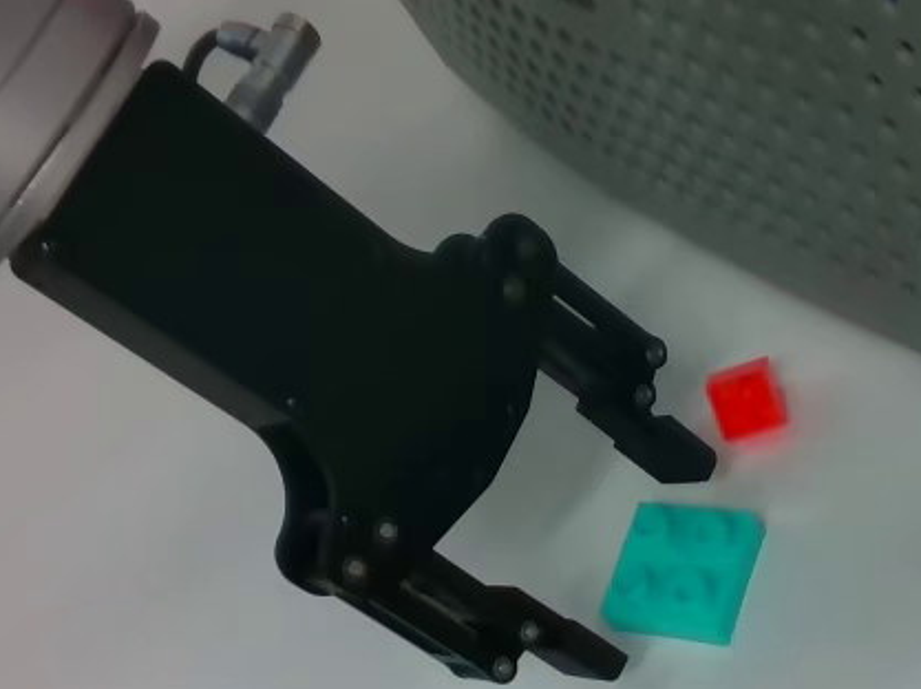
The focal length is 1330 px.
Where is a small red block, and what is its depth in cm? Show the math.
Position in the image: (747, 398)
Edge pixels: (736, 367), (759, 436)
Span in pixels = sqrt((759 - 736)^2 + (436 - 367)^2) = 73 px
Actual span: about 1.8 cm
Depth = focal length * actual span / span in pixels = 1330 * 1.8 / 73 = 32.8 cm
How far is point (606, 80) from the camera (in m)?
0.31
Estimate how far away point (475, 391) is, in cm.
24.8
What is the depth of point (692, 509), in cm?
32.1
